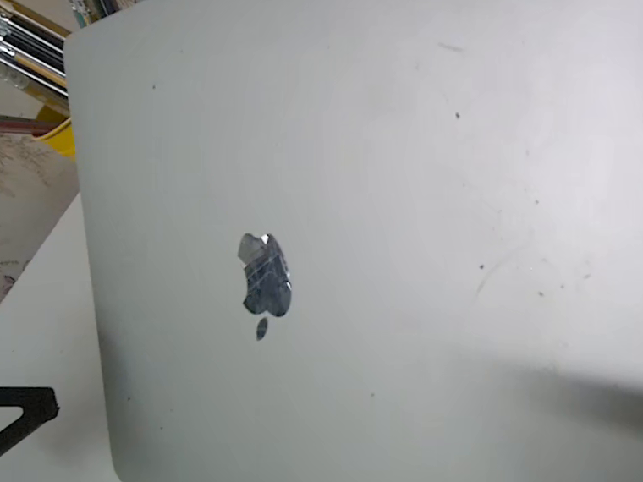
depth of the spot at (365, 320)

0.181 metres

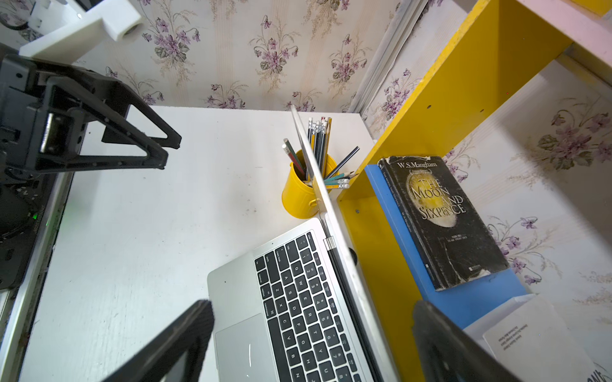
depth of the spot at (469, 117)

0.373 metres

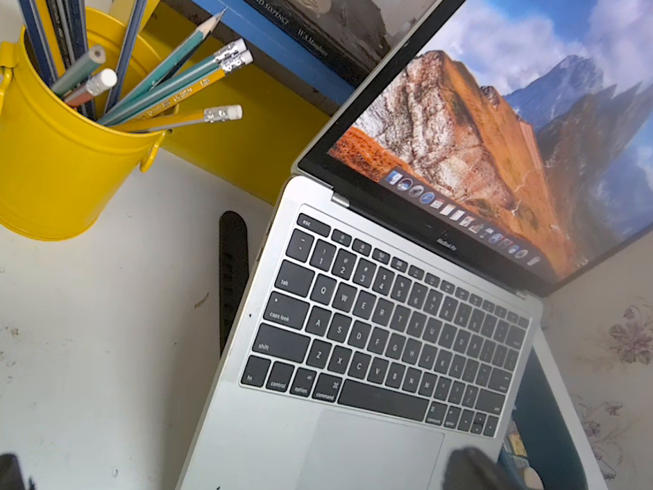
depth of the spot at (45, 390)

0.254 metres

